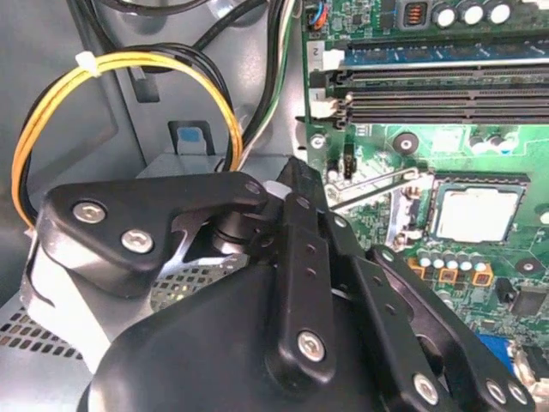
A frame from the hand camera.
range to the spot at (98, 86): 17.9 centimetres
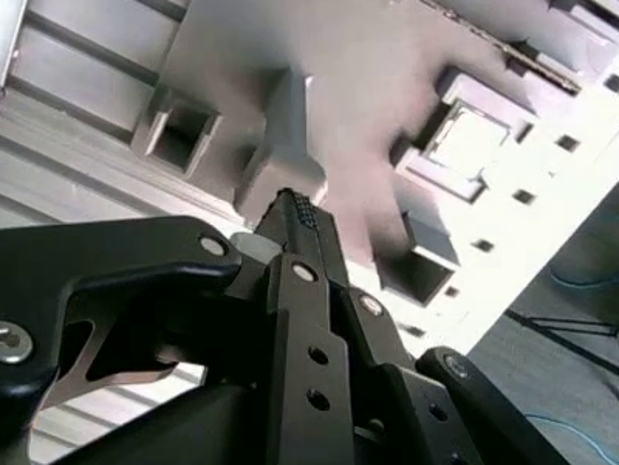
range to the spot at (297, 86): 33.1 centimetres
